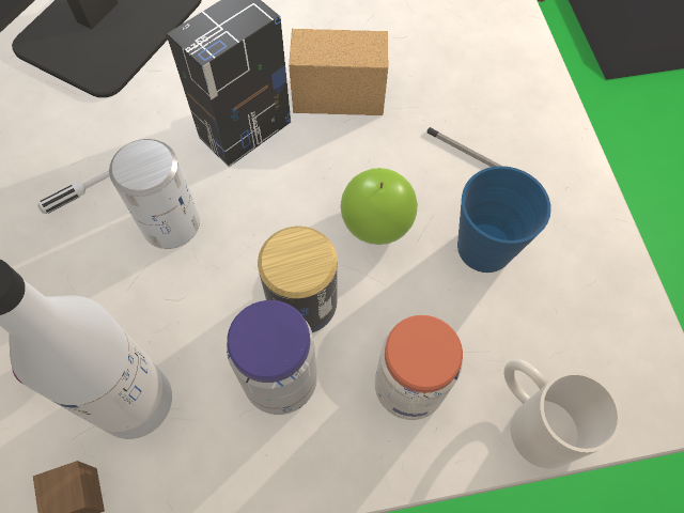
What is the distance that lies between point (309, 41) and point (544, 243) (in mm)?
355

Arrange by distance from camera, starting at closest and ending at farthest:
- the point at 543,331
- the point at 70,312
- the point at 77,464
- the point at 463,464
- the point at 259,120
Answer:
the point at 70,312, the point at 77,464, the point at 463,464, the point at 543,331, the point at 259,120

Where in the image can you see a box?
(338, 72)

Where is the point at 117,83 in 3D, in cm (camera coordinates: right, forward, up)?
(-28.3, 80.0, 21.7)

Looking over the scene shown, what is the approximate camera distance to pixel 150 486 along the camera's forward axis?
0.603m

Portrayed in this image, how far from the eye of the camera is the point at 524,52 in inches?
33.15

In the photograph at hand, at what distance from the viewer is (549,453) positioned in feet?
1.841

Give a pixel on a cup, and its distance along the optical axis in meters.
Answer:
(500, 216), 0.706 meters

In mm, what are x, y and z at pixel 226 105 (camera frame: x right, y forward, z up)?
(-122, 671, 160)

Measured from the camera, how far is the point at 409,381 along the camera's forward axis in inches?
20.83

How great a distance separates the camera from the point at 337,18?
2.838 ft

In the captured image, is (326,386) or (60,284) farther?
(60,284)

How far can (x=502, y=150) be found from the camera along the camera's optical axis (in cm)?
77.4

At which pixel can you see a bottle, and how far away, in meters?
(81, 359), 0.446 meters

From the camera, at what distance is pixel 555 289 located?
695mm

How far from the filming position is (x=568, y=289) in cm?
69.6

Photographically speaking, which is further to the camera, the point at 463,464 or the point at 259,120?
the point at 259,120

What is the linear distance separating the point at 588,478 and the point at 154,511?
0.911 metres

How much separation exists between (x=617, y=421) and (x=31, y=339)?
458 millimetres

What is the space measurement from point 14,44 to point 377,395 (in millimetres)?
650

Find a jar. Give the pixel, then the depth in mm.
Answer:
(273, 356), 523 mm
